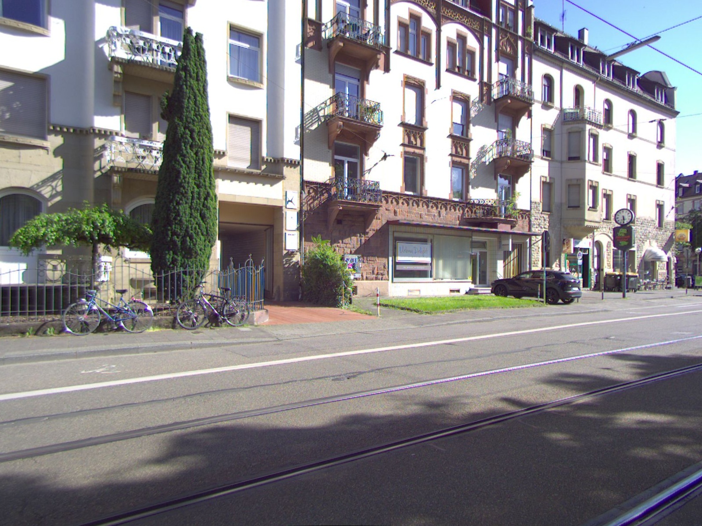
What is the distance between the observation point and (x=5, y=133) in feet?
43.2

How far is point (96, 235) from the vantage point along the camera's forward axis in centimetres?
1148

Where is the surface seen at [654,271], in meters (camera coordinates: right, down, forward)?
(26.22, 0.76, 37.98)

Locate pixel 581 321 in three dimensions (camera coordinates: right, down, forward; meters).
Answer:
(6.81, 1.67, 12.91)

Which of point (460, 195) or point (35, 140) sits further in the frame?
point (460, 195)

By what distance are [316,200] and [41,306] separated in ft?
36.8

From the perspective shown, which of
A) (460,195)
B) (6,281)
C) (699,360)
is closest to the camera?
(699,360)

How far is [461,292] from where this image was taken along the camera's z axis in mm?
21003

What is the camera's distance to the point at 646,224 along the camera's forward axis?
122 ft

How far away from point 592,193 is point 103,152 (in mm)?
29790

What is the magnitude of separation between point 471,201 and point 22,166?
20.7 m

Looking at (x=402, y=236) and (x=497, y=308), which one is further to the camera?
(x=402, y=236)

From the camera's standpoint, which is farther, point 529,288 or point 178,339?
point 529,288

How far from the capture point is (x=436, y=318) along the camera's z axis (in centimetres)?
1335

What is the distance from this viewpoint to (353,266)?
2002 cm

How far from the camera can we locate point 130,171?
14.2 meters

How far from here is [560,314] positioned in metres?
15.5

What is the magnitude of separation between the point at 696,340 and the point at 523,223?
18880 millimetres

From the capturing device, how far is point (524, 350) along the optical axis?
26.6ft

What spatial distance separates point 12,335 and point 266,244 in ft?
39.2

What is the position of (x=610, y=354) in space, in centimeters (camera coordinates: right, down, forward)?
(460, 156, 777)

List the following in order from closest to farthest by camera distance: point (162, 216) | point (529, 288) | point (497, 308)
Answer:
point (162, 216)
point (497, 308)
point (529, 288)

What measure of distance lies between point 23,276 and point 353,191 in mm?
13043
